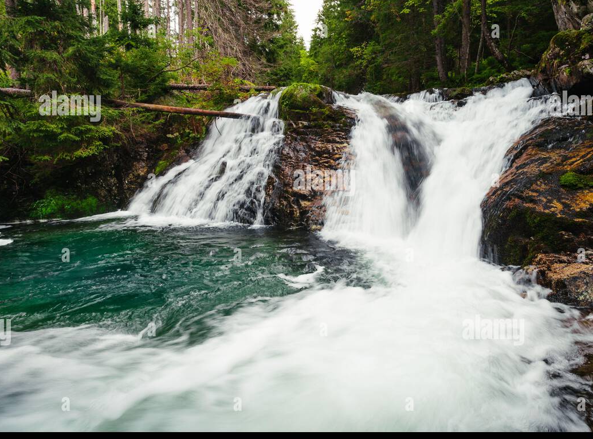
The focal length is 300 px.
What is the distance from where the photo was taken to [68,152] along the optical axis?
930 centimetres

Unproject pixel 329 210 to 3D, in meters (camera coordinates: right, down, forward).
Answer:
(0.90, -0.25, 7.79)

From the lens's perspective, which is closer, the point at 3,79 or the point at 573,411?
the point at 573,411

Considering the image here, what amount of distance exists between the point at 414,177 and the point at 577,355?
6.03 metres

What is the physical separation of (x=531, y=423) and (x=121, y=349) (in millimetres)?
3616

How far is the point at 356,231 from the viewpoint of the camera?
736cm

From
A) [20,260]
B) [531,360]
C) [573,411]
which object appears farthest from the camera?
[20,260]

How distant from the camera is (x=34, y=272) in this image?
5.44 metres

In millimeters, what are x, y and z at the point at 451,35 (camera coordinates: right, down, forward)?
(7840, -9252, 14317)

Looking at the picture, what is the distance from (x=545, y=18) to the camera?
12.3 m

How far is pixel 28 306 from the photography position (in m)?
4.23

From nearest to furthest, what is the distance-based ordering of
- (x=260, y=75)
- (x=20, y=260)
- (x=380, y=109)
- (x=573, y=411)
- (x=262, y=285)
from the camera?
(x=573, y=411), (x=262, y=285), (x=20, y=260), (x=380, y=109), (x=260, y=75)

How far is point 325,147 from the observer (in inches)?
344

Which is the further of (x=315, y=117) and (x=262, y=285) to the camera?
(x=315, y=117)

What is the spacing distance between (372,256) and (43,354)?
15.4 feet

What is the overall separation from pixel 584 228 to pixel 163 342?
5246 millimetres

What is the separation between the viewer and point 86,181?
10.8m

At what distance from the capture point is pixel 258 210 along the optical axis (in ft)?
28.0

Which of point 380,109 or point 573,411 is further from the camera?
point 380,109

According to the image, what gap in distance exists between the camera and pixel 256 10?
1898 cm

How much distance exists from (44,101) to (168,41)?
5614 mm

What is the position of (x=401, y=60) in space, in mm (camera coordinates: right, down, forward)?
(5777, -8671, 15806)

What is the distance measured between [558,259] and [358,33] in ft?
68.3
